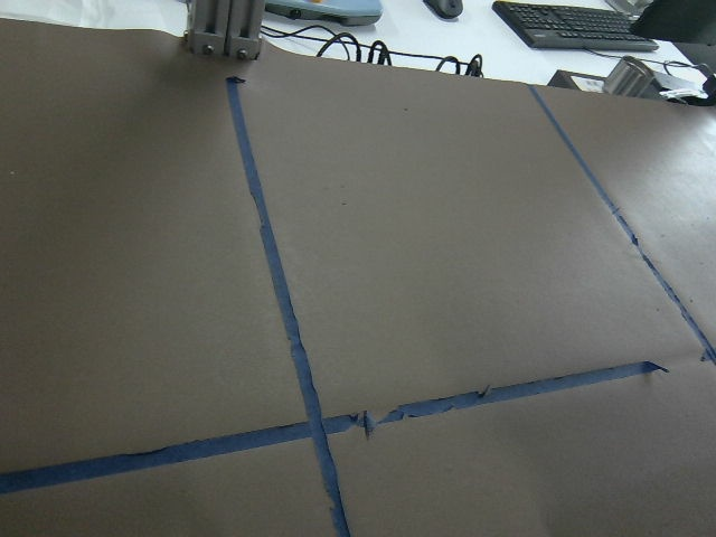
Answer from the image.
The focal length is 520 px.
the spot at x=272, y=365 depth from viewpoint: 340 millimetres
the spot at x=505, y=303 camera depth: 441 millimetres
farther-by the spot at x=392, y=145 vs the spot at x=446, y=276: 81 millimetres
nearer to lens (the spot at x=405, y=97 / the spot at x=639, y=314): The spot at x=639, y=314
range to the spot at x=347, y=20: 820 millimetres
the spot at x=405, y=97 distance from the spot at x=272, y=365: 363 millimetres
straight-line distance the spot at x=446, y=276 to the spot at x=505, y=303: 55 millimetres
